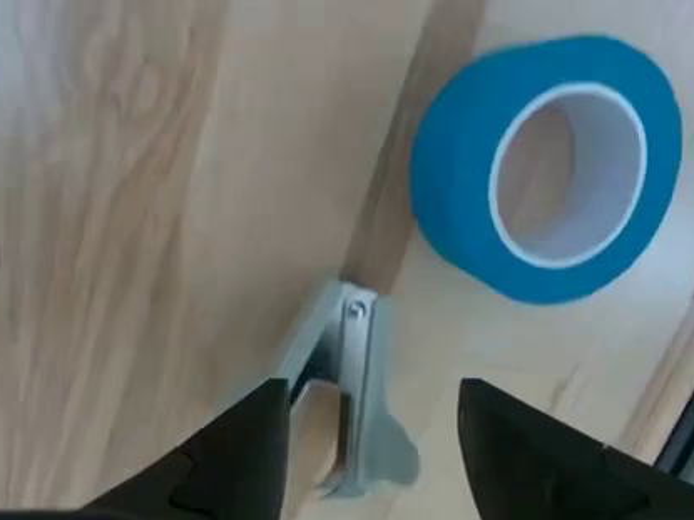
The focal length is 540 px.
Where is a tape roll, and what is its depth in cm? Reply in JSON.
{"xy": [589, 76], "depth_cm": 11.8}
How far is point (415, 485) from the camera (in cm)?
17.8
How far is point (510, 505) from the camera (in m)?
0.083
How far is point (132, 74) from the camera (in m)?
0.118
